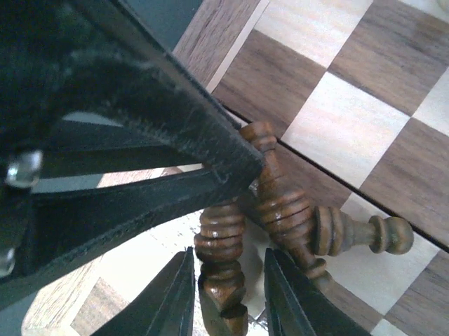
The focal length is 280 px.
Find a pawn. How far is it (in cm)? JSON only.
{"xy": [339, 232], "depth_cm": 7.9}
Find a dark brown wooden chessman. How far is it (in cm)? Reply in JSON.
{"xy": [219, 243], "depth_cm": 8.9}
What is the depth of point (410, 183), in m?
0.086
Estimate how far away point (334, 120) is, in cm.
9.2
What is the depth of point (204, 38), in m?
0.104
